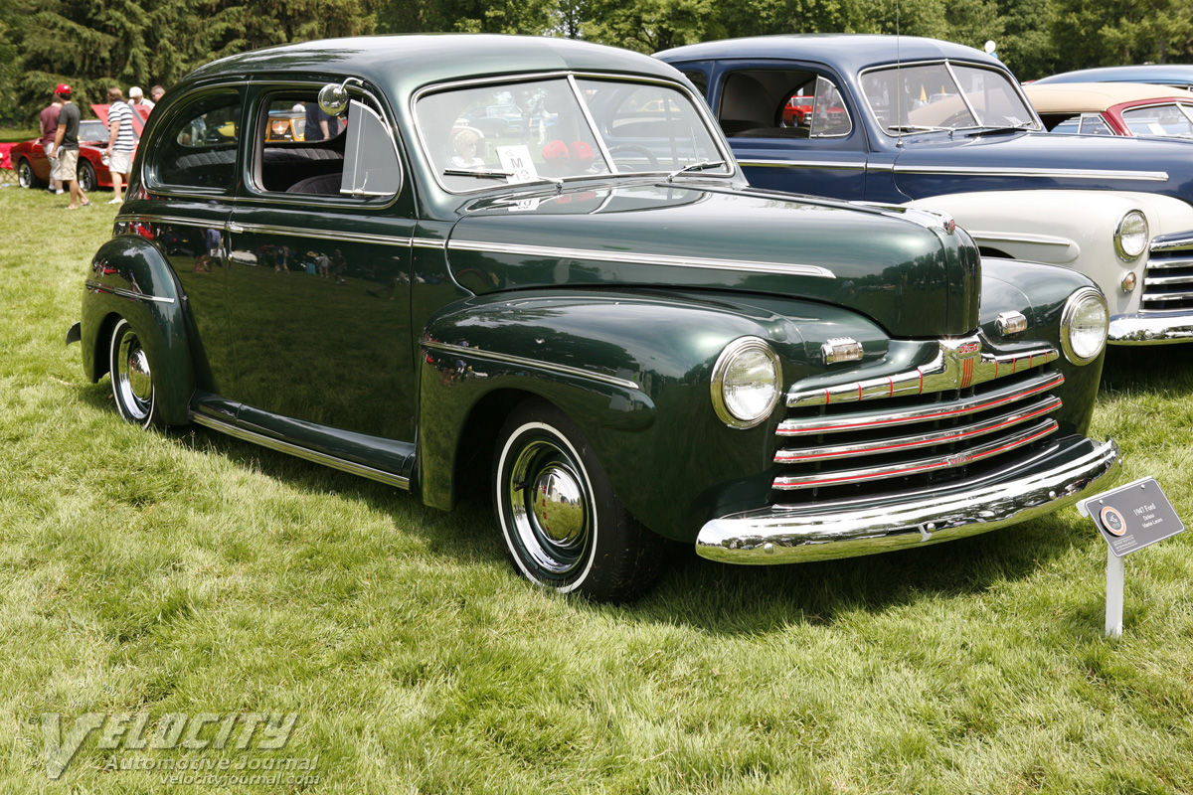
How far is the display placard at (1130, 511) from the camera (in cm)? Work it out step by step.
Edge pixels: (1077, 504), (1184, 529)
True span ≈ 31.4 cm
Apparent span = √((1184 − 1077)² + (529 − 504)²) = 110 px
Focal length ≈ 1060 px
Depth = focal length × true span / apparent span = 1060 × 31.4 / 110 = 302.6 cm
